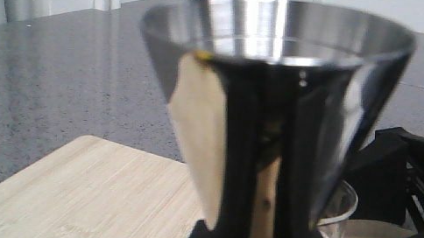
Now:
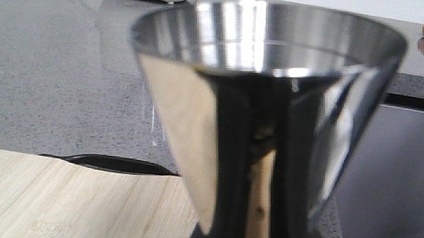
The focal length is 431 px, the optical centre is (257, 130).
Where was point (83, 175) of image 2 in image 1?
hidden
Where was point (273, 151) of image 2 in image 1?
moved
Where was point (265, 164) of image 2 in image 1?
moved
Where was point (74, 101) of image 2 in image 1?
hidden
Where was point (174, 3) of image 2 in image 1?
hidden
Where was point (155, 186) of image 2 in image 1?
hidden
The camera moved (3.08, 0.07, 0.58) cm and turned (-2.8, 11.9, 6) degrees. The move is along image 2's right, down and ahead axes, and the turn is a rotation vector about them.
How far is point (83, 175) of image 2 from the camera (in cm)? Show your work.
Same point in image 1: hidden, so can't triangulate
Depth by eye ≈ 28.7 cm
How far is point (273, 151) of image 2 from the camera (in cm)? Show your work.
Same point in image 1: it moved, so can't triangulate
Depth by eye ≈ 6.7 cm
